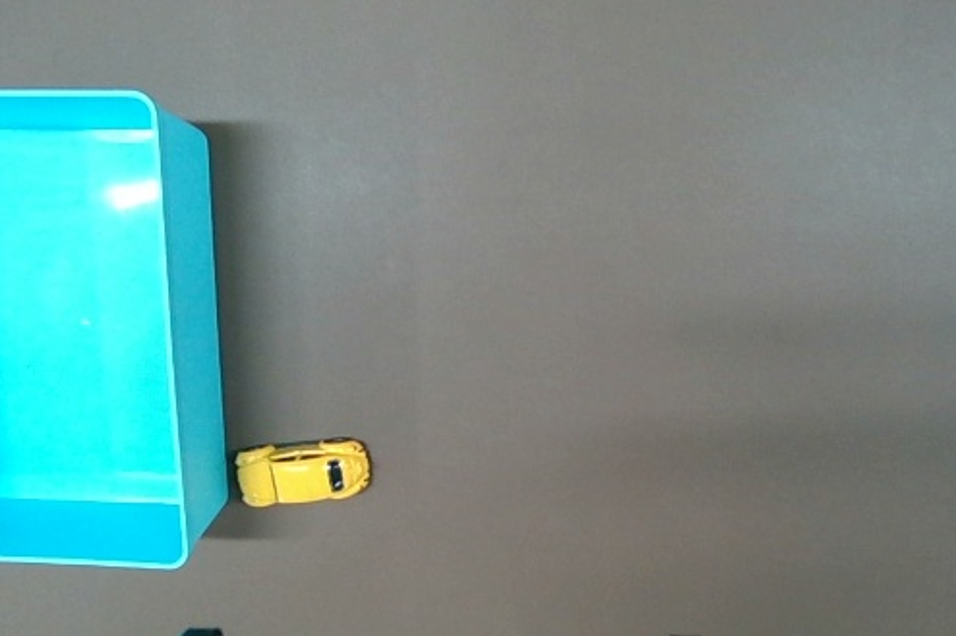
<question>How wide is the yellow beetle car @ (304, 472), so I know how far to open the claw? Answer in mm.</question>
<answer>47 mm</answer>
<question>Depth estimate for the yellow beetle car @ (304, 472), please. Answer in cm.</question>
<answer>58.5 cm</answer>
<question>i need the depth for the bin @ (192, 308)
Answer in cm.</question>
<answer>53.9 cm</answer>
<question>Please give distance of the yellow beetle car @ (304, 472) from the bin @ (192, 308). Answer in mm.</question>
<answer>149 mm</answer>
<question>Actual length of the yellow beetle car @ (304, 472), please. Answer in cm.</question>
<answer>10.9 cm</answer>
